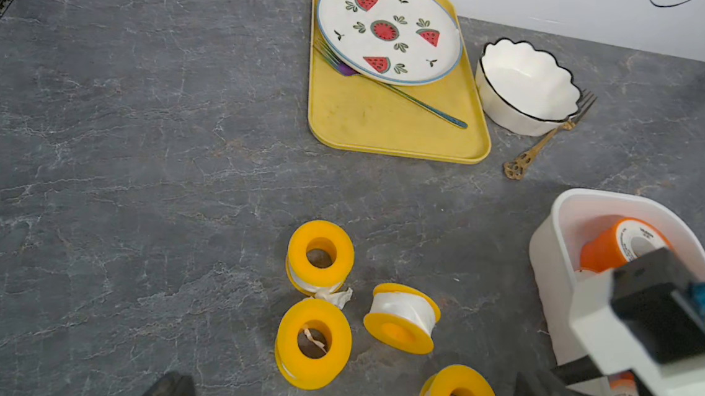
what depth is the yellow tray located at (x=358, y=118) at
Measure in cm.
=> Roughly 48.6 centimeters
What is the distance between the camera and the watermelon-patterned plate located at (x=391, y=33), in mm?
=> Roughly 577 millimeters
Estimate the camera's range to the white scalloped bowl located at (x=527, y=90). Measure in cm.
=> Roughly 57.7 centimeters
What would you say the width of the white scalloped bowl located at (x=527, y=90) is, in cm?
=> Roughly 13.4 centimeters
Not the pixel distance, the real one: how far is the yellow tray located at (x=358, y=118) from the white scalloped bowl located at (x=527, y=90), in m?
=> Roughly 0.257 meters
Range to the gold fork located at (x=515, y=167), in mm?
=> Roughly 500 millimeters
